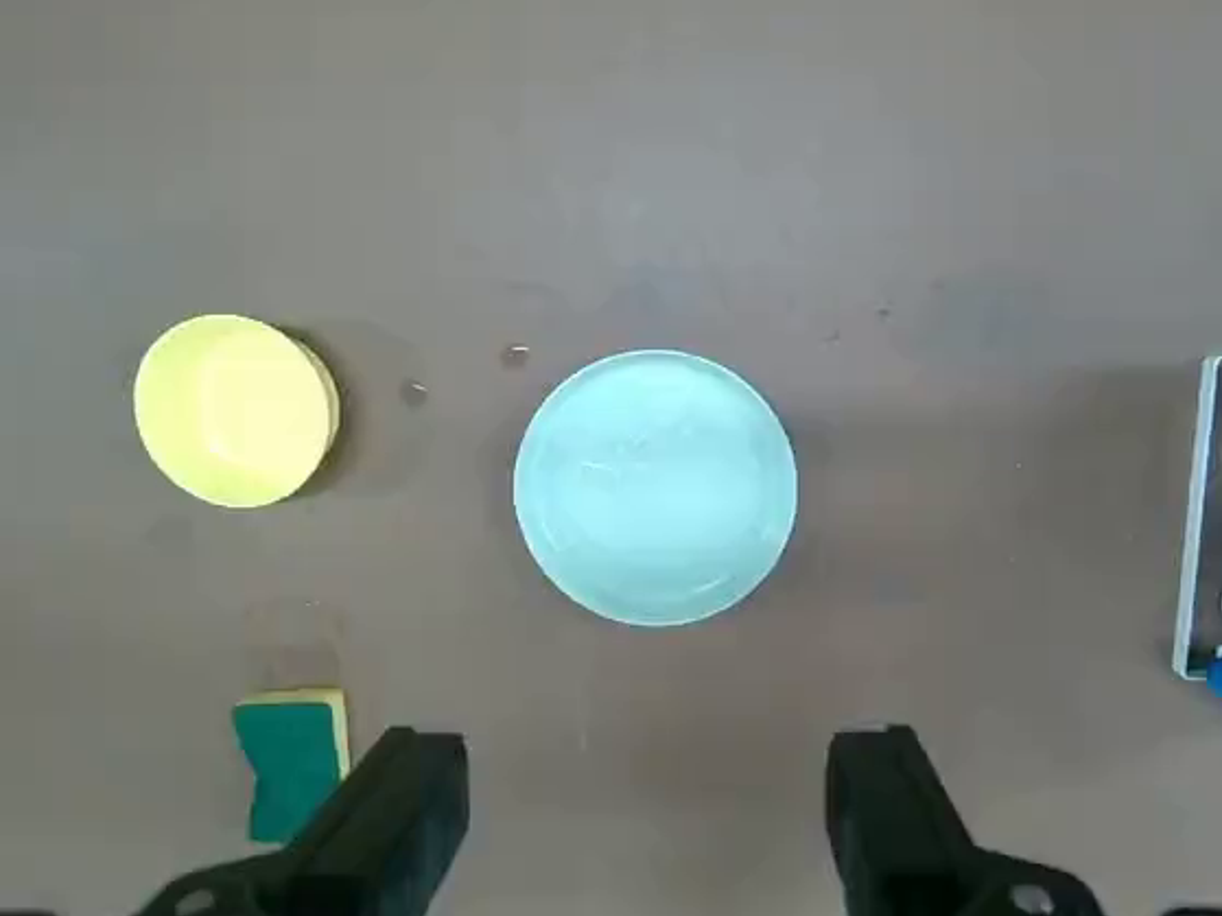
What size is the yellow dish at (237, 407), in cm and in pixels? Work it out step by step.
Real size ≈ 11.6 cm
Edge pixels: (191, 495), (274, 329)
Apparent size = √((274 − 191)² + (495 − 329)²) = 186 px
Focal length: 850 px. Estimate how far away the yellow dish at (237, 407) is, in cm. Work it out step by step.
Depth = focal length × real size ÷ apparent size = 850 × 11.6 ÷ 186 = 53.0 cm
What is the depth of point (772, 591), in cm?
58.6
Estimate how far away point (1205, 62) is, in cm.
52.1
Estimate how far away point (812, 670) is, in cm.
59.8
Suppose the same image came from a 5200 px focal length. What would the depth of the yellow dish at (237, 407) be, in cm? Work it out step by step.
Depth = focal length × real size ÷ apparent size = 5200 × 11.6 ÷ 186 = 324.3 cm
